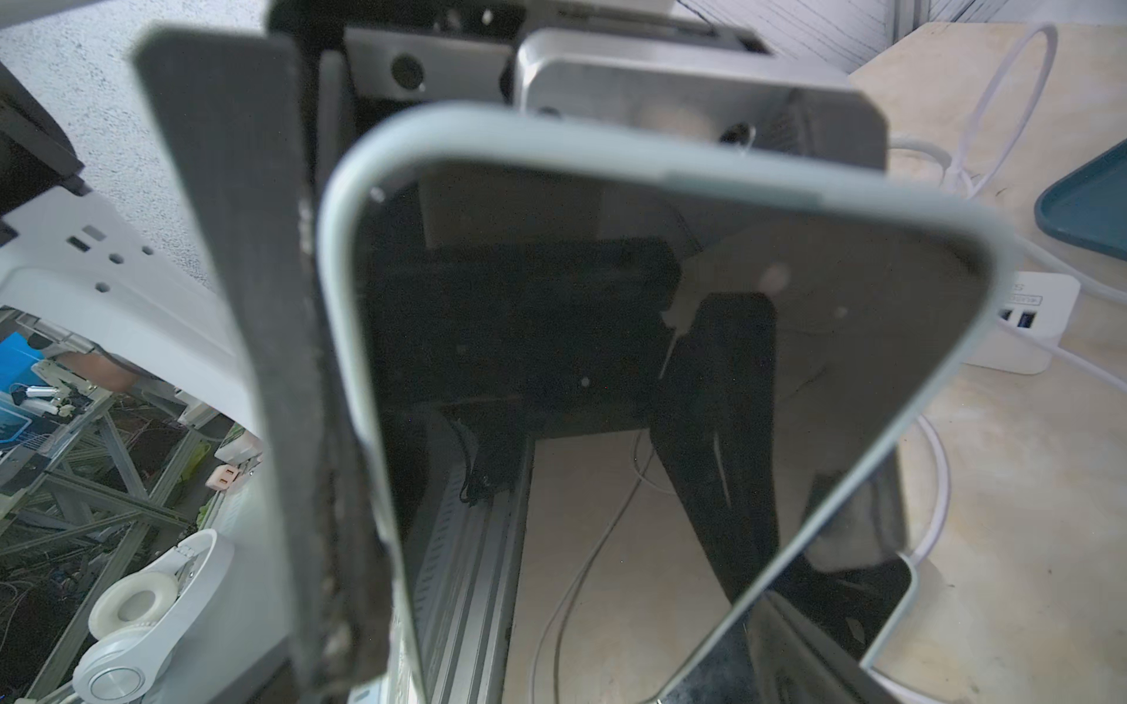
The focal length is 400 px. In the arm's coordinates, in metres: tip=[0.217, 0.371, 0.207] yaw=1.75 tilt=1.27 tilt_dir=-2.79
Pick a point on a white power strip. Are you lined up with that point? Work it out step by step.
White power strip: pixel (999, 348)
Going straight down, the gripper lands at: (737, 700)
Offset right in the picture ≈ 0.200 m
Offset up in the picture ≈ 0.150 m
Picture right, in the arm's axes = (cos(yaw), sin(yaw)) = (cos(1.75), sin(1.75)) = (-0.178, 0.984)
Picture up, in the arm's axes = (-sin(yaw), cos(yaw)) = (-0.984, -0.178)
Move = offset right × picture right + offset up × picture up = 0.200 × (-0.178, 0.984) + 0.150 × (-0.984, -0.178) = (-0.183, 0.170) m
Target = tip + move = (0.217, 0.371) + (-0.183, 0.170) = (0.034, 0.541) m
Distance to move = √((-0.183)² + 0.170²) = 0.250 m
Lined up (within 0.02 m)? 0.250 ≥ 0.02, so no
